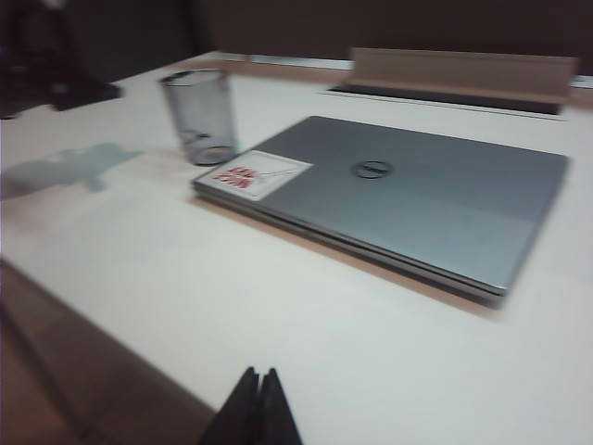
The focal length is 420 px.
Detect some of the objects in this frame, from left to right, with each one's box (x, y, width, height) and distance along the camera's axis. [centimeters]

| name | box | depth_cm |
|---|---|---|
| clear plastic cup | [160, 69, 77, 96] | 48.5 |
| silver laptop | [194, 117, 373, 184] | 35.2 |

